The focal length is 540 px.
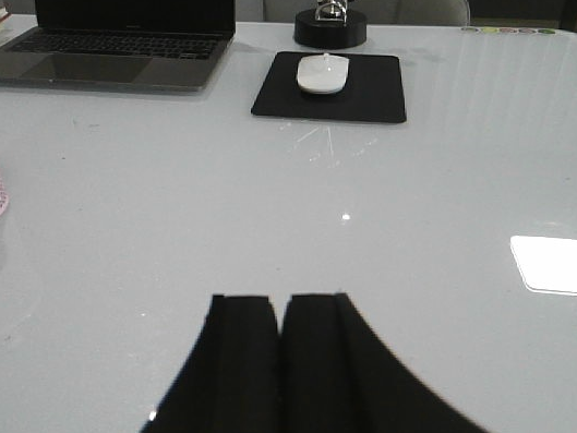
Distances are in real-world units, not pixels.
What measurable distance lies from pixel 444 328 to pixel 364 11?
772 millimetres

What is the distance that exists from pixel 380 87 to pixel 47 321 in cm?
44.6

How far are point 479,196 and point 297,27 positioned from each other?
1.423 ft

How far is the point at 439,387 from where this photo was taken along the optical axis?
29.4 centimetres

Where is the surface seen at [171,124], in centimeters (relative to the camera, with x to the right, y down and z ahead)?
(-12.0, -9.4, 54.5)

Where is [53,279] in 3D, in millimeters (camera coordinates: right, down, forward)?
(-155, 42, 355)

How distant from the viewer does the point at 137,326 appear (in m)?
0.323

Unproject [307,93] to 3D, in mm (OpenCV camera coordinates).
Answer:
(21, -141, 607)

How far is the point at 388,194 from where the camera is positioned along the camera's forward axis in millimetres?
444

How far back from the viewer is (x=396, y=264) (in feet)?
1.226

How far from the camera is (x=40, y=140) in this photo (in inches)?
20.19

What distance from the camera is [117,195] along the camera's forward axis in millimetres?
437

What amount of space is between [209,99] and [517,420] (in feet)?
1.453

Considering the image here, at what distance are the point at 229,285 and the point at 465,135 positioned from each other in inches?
11.96

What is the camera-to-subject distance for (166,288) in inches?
13.79

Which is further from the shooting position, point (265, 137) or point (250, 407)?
point (265, 137)

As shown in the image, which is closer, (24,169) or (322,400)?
(322,400)

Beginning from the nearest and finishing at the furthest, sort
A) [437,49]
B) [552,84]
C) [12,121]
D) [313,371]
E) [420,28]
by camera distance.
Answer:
[313,371], [12,121], [552,84], [437,49], [420,28]

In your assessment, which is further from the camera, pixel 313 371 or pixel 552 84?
pixel 552 84

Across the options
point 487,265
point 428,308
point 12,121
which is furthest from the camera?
point 12,121

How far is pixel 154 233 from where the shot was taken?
0.396 metres

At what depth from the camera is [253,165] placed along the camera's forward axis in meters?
0.481

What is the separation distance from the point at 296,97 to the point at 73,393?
0.405 metres
